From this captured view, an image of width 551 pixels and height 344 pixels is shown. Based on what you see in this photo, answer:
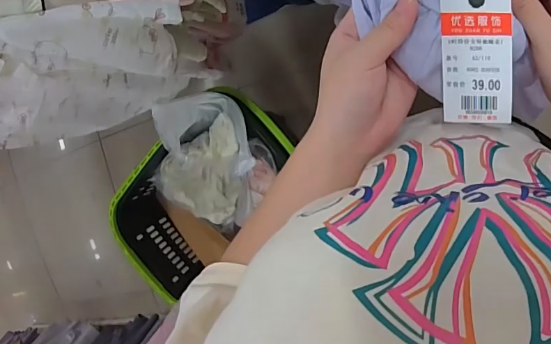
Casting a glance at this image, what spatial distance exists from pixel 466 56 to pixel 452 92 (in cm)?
2.5

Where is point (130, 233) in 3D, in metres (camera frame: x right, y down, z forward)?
(-0.395, 0.153, 1.092)

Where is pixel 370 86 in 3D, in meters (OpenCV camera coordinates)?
(0.056, -0.053, 0.252)

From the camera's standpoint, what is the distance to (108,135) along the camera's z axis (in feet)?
6.145

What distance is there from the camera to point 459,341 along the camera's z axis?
0.149m

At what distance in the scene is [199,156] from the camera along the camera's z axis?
906 millimetres

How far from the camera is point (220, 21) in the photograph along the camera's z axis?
712 mm

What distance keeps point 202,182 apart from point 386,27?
27.45 inches

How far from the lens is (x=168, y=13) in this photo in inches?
16.01

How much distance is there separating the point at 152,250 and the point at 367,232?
102.4 centimetres

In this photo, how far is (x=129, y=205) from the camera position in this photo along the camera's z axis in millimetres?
1080

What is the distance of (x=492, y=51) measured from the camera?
0.235 meters

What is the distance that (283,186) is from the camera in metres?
0.304

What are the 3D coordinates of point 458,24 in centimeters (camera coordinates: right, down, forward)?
(10.8, -9.5, 23.8)

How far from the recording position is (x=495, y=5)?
22.5cm
